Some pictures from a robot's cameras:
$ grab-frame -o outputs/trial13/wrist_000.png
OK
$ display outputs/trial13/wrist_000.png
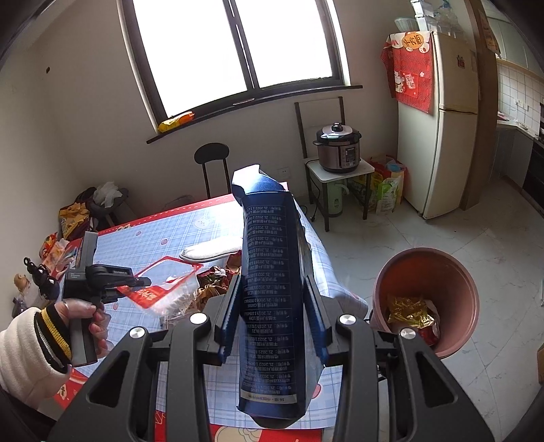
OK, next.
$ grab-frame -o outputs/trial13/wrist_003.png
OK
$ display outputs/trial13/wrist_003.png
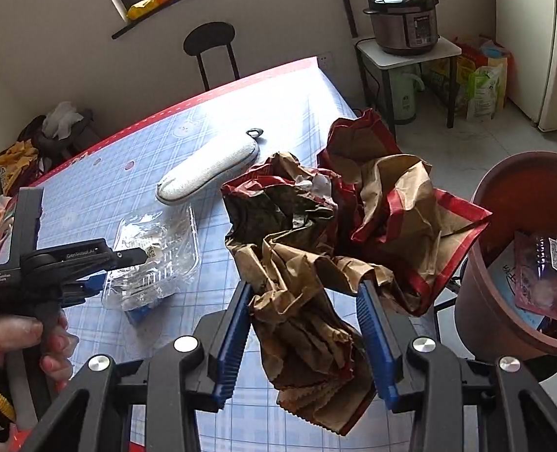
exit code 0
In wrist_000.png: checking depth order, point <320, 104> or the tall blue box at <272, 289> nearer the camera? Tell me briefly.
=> Should be the tall blue box at <272, 289>.
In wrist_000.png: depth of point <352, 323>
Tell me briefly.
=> Roughly 71 millimeters.
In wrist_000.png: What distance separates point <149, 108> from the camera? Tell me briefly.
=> Roughly 1113 millimeters.
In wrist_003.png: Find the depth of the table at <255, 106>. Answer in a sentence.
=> The camera is 495 millimeters from the table at <255, 106>.
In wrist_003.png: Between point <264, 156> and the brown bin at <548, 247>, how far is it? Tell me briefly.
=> Roughly 406 millimeters.
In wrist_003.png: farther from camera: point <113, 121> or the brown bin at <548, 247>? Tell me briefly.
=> point <113, 121>
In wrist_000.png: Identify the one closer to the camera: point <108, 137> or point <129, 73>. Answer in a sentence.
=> Point <129, 73> is in front.
